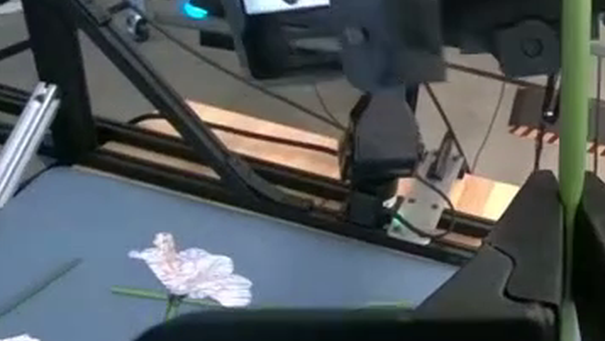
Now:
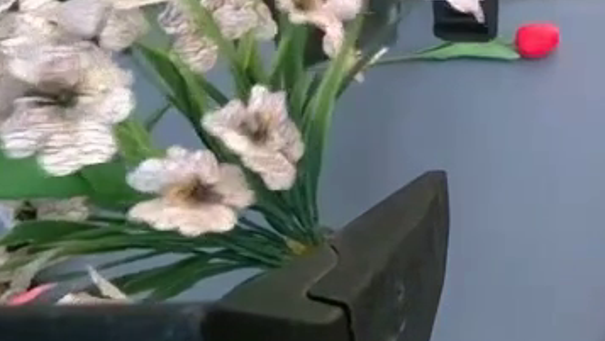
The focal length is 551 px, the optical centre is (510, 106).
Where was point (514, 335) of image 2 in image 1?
out of view
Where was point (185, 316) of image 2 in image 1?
on the gripper
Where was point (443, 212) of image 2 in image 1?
on the gripper
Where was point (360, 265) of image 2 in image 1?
on the gripper
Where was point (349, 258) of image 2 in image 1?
on the gripper
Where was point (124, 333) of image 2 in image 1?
on the gripper
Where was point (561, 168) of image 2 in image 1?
out of view
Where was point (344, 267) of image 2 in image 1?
on the gripper
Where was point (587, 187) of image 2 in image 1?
out of view
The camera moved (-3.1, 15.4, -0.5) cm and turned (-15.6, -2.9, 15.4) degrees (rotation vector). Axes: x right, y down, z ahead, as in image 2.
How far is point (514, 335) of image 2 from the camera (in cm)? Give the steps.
Same point in image 1: out of view, so can't triangulate
Estimated depth ≈ 38.3 cm
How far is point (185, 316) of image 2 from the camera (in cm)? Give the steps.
Same point in image 1: it moves with the camera, so can't triangulate
Estimated depth ≈ 3.5 cm
